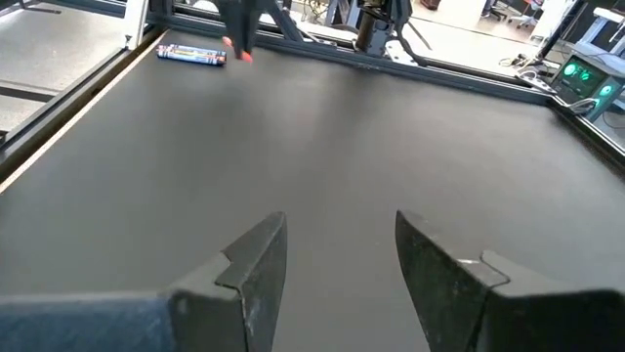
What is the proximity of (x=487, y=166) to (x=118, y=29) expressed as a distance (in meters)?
0.560

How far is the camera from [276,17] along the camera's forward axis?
51.0 cm

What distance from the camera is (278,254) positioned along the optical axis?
8.8 centimetres

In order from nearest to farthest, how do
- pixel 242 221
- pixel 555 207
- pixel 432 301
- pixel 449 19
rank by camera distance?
pixel 432 301
pixel 242 221
pixel 555 207
pixel 449 19

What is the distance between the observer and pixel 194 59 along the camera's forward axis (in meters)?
0.446

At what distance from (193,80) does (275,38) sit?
18.5cm

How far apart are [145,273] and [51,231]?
0.076m

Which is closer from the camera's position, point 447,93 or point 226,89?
point 226,89

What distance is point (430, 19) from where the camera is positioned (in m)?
4.121

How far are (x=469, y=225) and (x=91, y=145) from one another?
14.42 inches

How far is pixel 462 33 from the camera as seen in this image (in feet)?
12.834

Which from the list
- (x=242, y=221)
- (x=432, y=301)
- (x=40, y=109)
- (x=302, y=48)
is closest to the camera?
(x=432, y=301)

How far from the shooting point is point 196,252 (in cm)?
23.2

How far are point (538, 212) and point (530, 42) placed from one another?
4.610 meters

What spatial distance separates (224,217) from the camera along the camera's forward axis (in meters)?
0.260

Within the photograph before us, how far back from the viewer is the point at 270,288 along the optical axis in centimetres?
8.0

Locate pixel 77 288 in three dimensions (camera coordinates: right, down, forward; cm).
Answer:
(-14.5, 7.1, 19.6)

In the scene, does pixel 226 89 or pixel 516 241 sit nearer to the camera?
pixel 516 241

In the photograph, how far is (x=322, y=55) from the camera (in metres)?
0.548

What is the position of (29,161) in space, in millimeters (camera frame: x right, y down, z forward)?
(-234, -11, 263)

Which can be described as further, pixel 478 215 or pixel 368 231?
pixel 478 215

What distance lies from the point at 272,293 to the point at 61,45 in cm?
259.4

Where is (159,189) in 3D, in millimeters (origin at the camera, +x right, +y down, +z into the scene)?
(-128, 12, 269)
